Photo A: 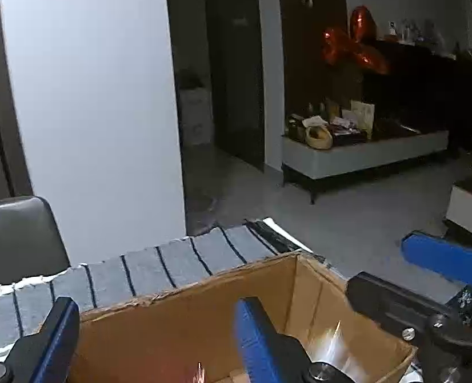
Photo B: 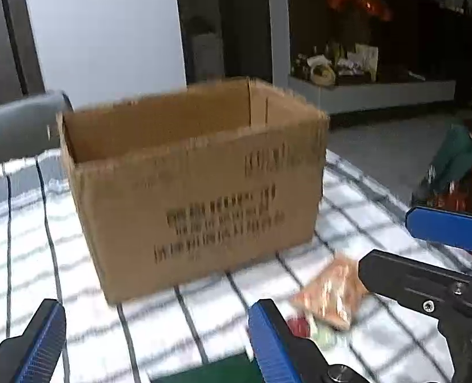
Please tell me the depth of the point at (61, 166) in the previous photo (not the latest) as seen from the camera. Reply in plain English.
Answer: It's about 1.16 m away.
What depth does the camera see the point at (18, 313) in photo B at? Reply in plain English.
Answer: I'd estimate 0.28 m.
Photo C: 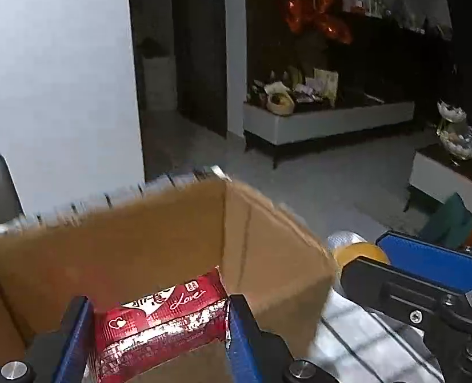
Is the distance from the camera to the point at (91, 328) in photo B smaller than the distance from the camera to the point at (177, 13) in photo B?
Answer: Yes.
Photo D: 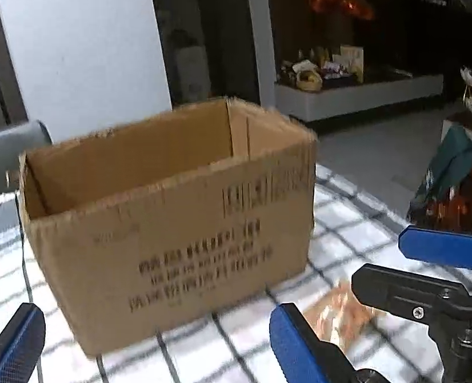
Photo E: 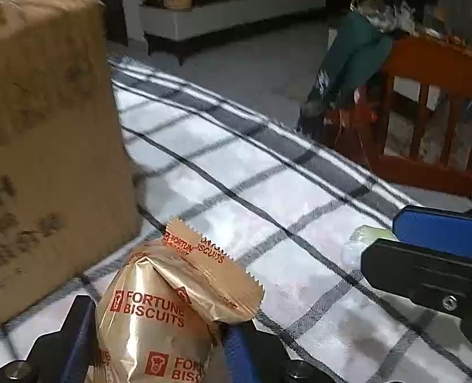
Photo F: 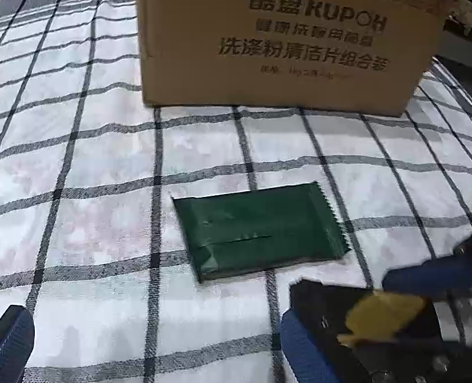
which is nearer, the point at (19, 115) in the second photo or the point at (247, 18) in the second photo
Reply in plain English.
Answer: Should be the point at (19, 115) in the second photo.
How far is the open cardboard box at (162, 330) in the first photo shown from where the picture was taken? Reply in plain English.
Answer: Around 0.26 m.
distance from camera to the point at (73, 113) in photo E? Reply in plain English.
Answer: The point at (73, 113) in photo E sits about 0.13 m away.
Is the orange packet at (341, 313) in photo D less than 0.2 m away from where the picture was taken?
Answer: No.
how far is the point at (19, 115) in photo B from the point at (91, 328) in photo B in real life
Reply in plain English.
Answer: About 0.55 m.
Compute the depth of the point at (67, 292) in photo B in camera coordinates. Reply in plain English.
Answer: 0.32 m from the camera.
